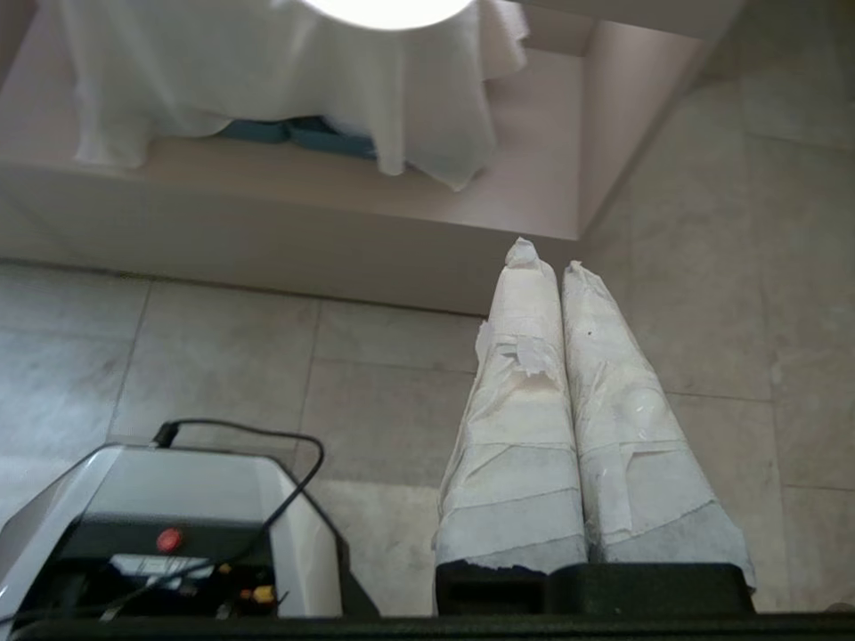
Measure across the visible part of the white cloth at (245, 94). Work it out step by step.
Physical size ≈ 51.3 cm
Endpoints: (76, 94), (484, 94)
Apparent size = 484 - 76 = 408 px
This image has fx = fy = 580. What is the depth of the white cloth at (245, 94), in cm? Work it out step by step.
Distance from the camera = focal length × physical size / apparent size = 580 × 51.3 / 408 = 72.9 cm
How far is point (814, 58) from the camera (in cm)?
159.6
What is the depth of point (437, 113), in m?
0.718
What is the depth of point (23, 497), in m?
1.004
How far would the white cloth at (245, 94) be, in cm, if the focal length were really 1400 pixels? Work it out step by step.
Distance from the camera = focal length × physical size / apparent size = 1400 × 51.3 / 408 = 176.0 cm
